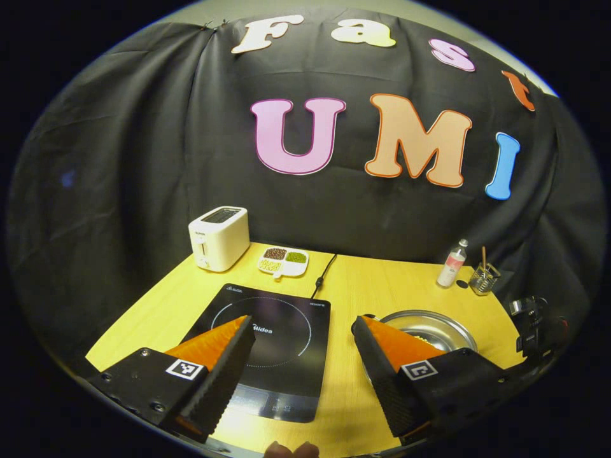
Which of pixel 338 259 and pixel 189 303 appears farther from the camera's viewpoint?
pixel 338 259

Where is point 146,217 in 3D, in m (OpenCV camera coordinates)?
(-0.637, -0.056, 0.635)

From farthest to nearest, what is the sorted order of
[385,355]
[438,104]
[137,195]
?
1. [137,195]
2. [438,104]
3. [385,355]

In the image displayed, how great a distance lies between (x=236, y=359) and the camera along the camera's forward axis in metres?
0.093

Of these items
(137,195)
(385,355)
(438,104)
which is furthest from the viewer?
(137,195)

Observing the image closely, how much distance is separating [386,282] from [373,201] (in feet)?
0.958

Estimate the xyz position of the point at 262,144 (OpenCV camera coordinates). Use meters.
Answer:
(-0.139, -0.311, 0.600)

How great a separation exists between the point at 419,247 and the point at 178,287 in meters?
0.805

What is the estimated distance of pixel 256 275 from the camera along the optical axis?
22.58 inches

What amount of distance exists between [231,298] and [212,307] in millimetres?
51

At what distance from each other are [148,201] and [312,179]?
0.643m

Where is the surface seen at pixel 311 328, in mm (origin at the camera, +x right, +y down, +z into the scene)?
(11, 217, 348)

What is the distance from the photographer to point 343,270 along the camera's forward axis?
2.066 feet

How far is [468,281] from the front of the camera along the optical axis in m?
0.562

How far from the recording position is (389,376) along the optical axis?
6.6 centimetres

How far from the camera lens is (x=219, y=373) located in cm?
6.7

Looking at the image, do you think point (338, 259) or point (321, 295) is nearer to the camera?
point (321, 295)

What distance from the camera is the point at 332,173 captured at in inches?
23.78

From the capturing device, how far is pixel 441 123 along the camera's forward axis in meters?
0.442

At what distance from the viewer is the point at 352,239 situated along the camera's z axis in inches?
27.30

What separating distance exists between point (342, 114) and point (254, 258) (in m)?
0.588

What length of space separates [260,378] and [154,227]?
0.758 metres

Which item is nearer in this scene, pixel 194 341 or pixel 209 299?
pixel 194 341
